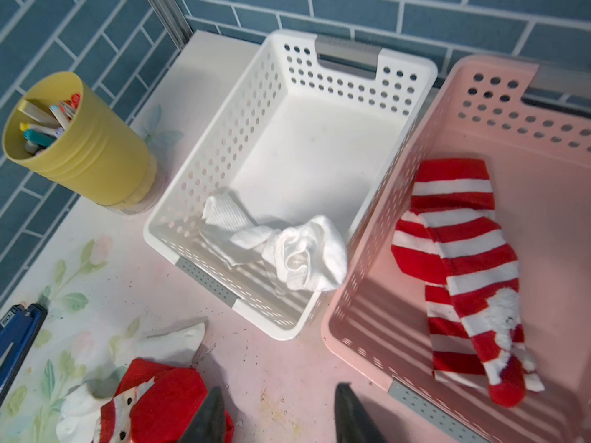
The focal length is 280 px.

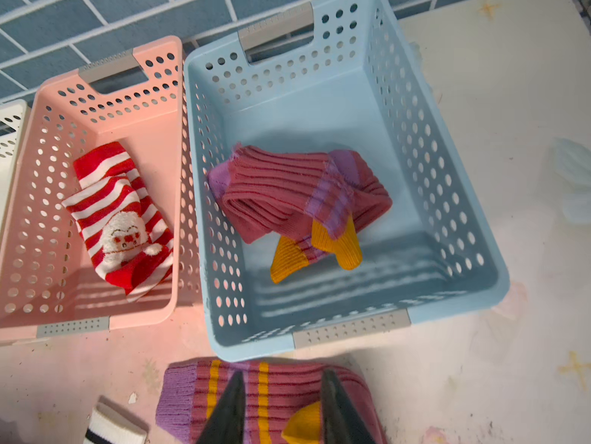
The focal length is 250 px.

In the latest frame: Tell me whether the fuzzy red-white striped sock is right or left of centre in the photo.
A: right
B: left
B: left
